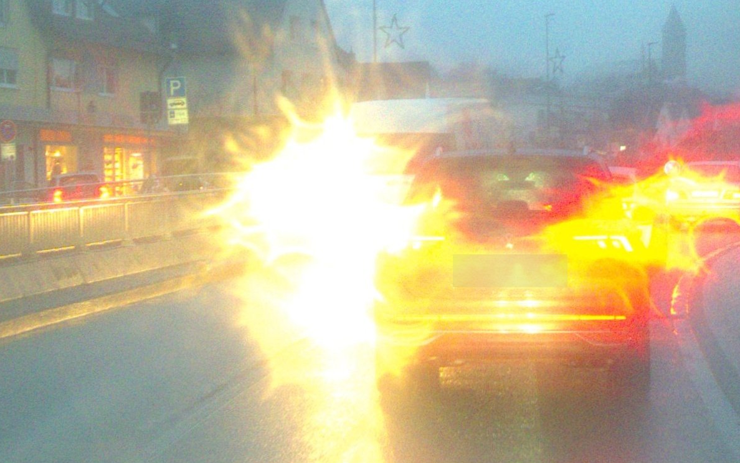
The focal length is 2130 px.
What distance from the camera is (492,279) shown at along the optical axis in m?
13.1

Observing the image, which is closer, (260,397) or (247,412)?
(247,412)

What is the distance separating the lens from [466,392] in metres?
13.1

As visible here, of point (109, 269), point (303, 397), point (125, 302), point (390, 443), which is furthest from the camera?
point (109, 269)

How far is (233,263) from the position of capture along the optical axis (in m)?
31.2

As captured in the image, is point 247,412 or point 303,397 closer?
point 247,412

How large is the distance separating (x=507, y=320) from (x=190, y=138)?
5068cm

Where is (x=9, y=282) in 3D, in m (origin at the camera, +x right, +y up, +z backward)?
(-3.81, -0.54, -22.72)

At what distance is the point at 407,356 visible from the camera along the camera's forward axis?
43.0 feet

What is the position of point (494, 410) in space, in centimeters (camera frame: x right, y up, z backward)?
(76, -109, -1306)

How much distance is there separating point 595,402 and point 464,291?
3.57ft

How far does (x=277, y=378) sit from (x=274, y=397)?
1.38 m

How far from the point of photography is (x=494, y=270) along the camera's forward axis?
516 inches

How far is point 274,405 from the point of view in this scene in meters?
14.1

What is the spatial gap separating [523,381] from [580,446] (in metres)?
0.53

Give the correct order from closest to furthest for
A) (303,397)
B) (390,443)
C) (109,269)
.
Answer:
1. (390,443)
2. (303,397)
3. (109,269)

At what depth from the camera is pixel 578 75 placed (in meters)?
13.1

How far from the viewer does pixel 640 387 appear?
13.0 metres

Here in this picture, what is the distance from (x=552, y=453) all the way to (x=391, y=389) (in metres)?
1.05

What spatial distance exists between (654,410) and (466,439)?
128 cm

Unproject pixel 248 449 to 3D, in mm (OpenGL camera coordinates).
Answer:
(-677, -1203, -11904)

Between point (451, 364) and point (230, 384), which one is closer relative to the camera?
point (451, 364)

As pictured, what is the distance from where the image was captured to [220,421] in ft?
43.4
